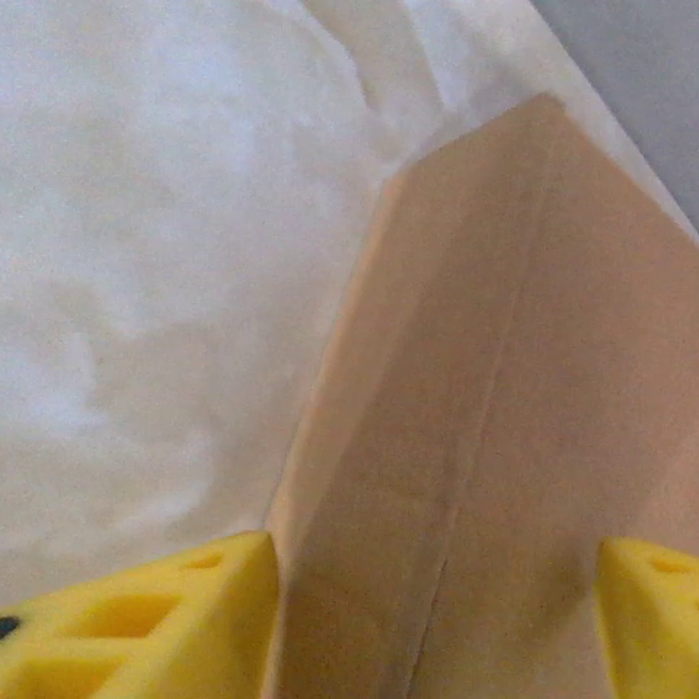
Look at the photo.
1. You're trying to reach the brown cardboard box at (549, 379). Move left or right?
right
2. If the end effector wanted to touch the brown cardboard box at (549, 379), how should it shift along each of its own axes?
right by 1.9 cm, up by 2.7 cm and forward by 1.4 cm
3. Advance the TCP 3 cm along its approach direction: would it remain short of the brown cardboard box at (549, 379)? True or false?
false
